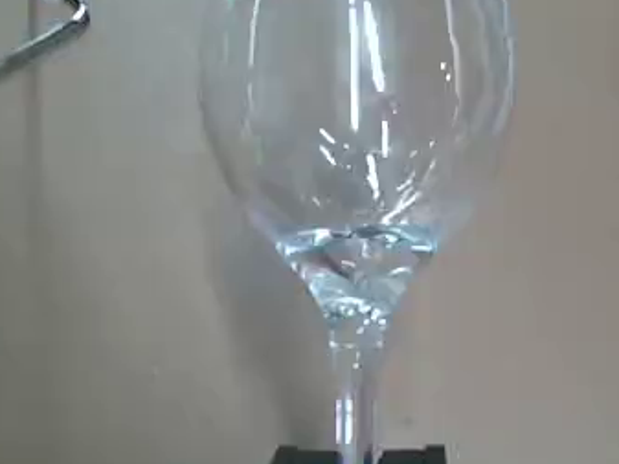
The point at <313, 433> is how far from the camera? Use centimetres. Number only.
29.3

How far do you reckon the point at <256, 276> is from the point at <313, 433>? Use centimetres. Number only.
7.8

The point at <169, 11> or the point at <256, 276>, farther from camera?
point at <169, 11>

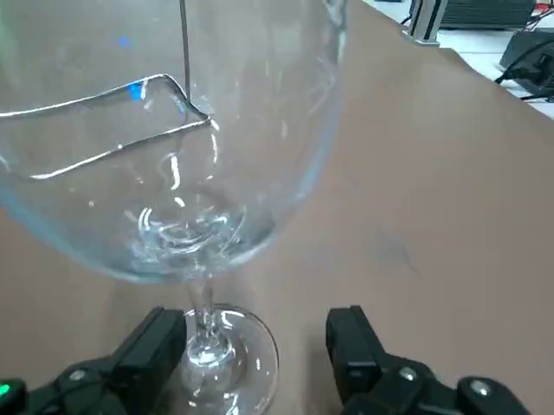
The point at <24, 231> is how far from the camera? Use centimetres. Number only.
22.7

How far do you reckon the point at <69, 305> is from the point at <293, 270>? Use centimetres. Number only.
13.3

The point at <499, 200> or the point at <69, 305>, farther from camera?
point at <499, 200>

